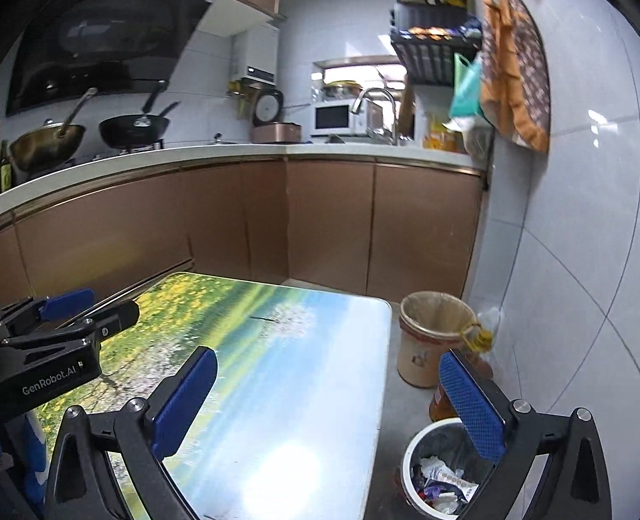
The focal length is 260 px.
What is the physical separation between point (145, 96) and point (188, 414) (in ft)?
4.885

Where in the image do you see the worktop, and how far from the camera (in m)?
(279, 387), 0.322 m

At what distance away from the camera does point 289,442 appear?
242mm

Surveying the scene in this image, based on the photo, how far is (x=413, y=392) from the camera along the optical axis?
80.5 centimetres

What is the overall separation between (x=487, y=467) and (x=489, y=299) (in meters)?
0.630

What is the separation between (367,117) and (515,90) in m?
1.048

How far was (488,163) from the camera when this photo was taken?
719 millimetres

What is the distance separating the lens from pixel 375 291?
123.7cm

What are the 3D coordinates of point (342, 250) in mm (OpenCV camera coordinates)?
(109, -48, 1244)

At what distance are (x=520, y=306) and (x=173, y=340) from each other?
0.877m

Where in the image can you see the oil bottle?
[442,402]

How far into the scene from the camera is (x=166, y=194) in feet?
2.296

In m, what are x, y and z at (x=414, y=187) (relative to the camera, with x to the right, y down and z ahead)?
(0.382, -0.301, 0.995)

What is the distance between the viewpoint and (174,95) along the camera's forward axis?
1.072m

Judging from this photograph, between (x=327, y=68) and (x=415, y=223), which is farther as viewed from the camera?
(x=327, y=68)

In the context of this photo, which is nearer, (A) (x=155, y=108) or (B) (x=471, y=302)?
(B) (x=471, y=302)

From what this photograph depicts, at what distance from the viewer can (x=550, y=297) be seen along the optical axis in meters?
0.410

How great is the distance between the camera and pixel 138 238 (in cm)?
63.6

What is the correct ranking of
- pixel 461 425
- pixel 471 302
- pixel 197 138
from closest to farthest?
pixel 461 425, pixel 471 302, pixel 197 138
